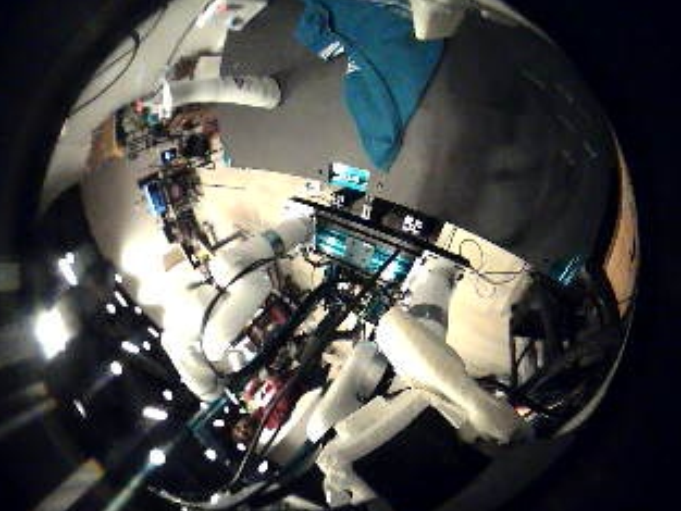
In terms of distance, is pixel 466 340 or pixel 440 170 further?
pixel 466 340

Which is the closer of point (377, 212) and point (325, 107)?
point (325, 107)

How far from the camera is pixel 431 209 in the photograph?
0.860ft

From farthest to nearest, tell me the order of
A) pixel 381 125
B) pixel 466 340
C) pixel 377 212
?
pixel 466 340, pixel 377 212, pixel 381 125

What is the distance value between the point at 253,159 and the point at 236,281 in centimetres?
38.0

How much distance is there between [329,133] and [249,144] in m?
0.307

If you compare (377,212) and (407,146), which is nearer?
(407,146)

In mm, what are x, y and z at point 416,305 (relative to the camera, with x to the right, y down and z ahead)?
(162, 107, 327)

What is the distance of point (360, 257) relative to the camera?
0.502 meters

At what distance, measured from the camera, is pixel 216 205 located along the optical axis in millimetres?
2601

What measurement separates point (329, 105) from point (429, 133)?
19.6cm

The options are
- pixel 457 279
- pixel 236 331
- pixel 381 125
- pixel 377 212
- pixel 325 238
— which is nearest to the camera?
pixel 381 125

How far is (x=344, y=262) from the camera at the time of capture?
55.0 centimetres

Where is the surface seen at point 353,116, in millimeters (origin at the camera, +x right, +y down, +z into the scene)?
(24, -246, 234)

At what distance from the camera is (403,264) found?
0.444 metres

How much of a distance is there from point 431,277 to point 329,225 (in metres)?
0.324

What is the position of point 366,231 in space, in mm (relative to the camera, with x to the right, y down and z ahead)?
(73, -66, 453)

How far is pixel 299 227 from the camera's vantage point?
50.6cm

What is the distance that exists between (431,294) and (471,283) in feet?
3.422

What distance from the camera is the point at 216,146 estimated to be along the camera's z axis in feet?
5.382

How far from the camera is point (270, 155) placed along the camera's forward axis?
0.386 meters

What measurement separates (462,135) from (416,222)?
25.4cm

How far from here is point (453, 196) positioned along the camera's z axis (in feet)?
0.755
